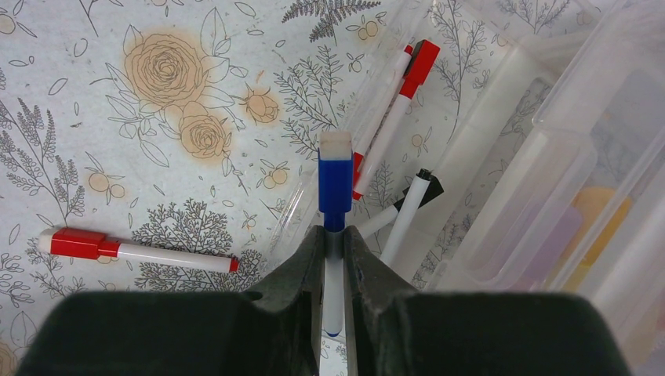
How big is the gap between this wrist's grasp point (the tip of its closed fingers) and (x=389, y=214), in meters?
0.084

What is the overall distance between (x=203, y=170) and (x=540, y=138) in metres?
0.191

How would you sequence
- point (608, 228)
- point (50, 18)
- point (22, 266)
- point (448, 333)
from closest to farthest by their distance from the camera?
point (448, 333)
point (608, 228)
point (50, 18)
point (22, 266)

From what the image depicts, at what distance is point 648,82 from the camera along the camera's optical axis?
17.3 cm

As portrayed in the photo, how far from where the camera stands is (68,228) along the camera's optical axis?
202mm

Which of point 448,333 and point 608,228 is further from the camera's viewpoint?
point 608,228

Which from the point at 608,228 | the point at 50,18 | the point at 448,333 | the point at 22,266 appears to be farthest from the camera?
the point at 22,266

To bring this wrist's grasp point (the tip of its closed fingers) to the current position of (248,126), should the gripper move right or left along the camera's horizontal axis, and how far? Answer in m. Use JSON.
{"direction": "left", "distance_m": 0.053}

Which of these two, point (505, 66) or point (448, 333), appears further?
point (505, 66)

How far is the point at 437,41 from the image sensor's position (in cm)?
22.1

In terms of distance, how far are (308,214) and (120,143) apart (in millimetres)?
122

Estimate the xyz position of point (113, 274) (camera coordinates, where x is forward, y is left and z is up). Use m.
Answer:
(0.216, 0.143, -0.053)

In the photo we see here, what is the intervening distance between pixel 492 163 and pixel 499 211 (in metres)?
0.088

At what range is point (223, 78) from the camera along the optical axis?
200mm

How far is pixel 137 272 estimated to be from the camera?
0.219 m

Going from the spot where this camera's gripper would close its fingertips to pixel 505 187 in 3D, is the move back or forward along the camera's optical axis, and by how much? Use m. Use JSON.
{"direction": "forward", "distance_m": 0.030}

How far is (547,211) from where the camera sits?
0.152 meters

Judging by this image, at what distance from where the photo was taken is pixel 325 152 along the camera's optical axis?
0.119 m

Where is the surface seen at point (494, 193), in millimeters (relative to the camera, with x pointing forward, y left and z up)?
(183, -86, -1)

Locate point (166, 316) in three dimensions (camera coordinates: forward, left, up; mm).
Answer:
(32, 16, -12)

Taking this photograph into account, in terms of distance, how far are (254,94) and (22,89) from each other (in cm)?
12.2

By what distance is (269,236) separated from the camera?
23.2 centimetres

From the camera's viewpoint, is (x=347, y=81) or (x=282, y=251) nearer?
(x=347, y=81)

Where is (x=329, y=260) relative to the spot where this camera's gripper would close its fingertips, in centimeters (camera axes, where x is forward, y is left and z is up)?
(-1.3, 0.2, -0.9)

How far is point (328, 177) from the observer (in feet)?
0.397

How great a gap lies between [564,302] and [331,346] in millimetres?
260

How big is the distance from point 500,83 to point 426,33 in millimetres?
65
